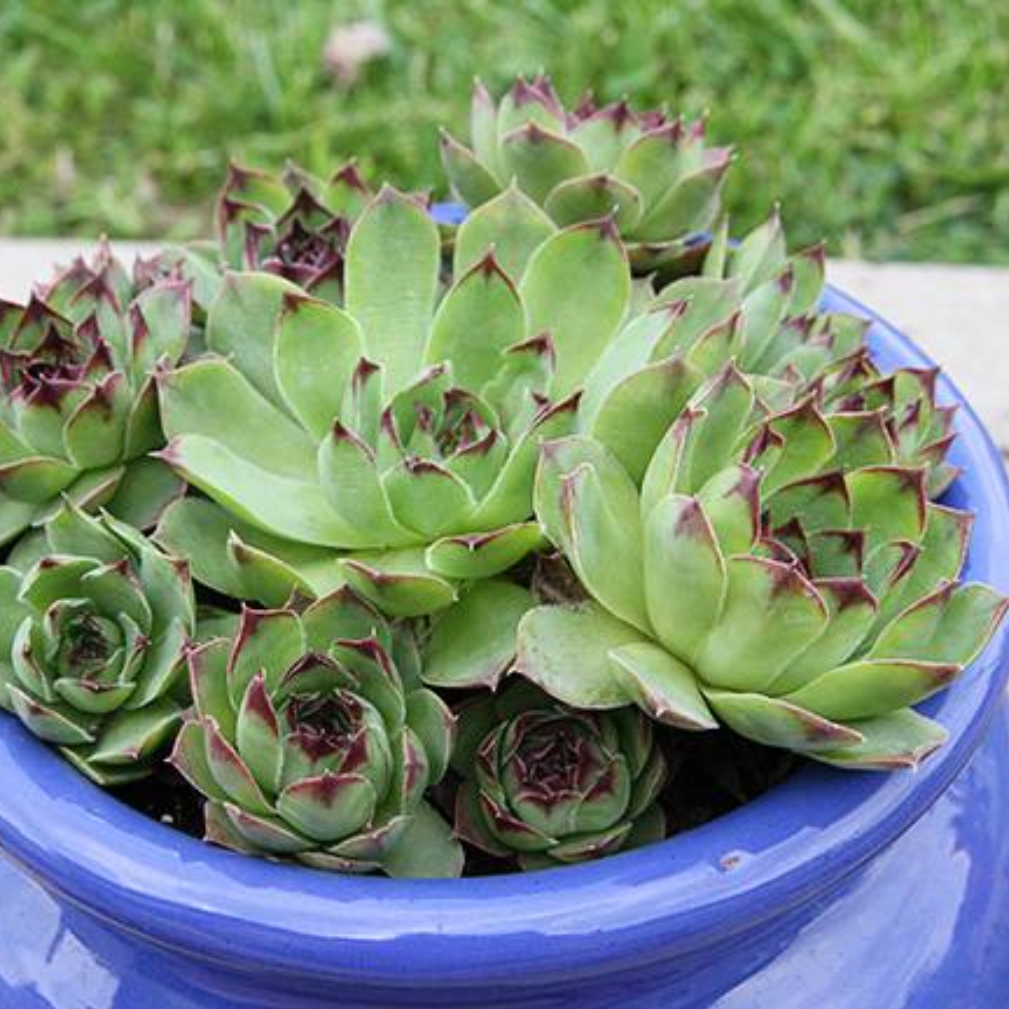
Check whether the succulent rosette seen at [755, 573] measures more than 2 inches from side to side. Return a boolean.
True
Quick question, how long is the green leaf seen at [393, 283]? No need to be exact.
close to 2 inches
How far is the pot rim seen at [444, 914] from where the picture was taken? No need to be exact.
About 17 inches from the camera.
